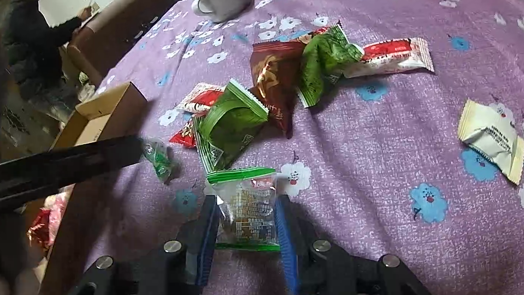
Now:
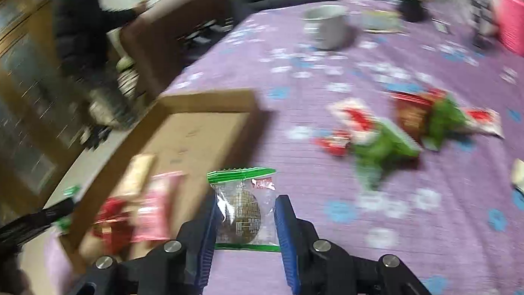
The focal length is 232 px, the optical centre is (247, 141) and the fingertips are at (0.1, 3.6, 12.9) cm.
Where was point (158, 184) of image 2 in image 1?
[64, 190]
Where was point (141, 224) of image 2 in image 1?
[51, 229]
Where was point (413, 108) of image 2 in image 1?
[266, 58]
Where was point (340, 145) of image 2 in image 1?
[190, 124]
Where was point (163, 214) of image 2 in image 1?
[60, 218]
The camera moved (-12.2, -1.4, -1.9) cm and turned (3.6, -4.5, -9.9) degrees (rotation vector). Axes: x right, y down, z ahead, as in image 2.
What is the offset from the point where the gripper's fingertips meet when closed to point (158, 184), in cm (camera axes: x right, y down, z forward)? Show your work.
In image 1: (64, 190)
Lens distortion: too large to triangulate
Estimated depth ≈ 25.6 cm
Right of the camera ≈ -10.5 cm
Down from the camera ≈ 5.0 cm
From the fingertips = (right, down, depth) - fingertips = (-10.5, 5.0, 25.6) - (0.1, 3.6, 12.9) = (-10.6, 1.4, 12.7) cm
If I closed now, would that point be between the fingertips? no
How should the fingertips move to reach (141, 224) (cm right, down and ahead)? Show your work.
In image 1: (51, 229)
Lens distortion: too large to triangulate
Estimated depth ≈ 22.1 cm
Right of the camera ≈ -11.5 cm
Down from the camera ≈ 9.1 cm
From the fingertips = (right, down, depth) - fingertips = (-11.5, 9.1, 22.1) - (0.1, 3.6, 12.9) = (-11.6, 5.5, 9.2) cm
If I closed now, would that point be between the fingertips? no
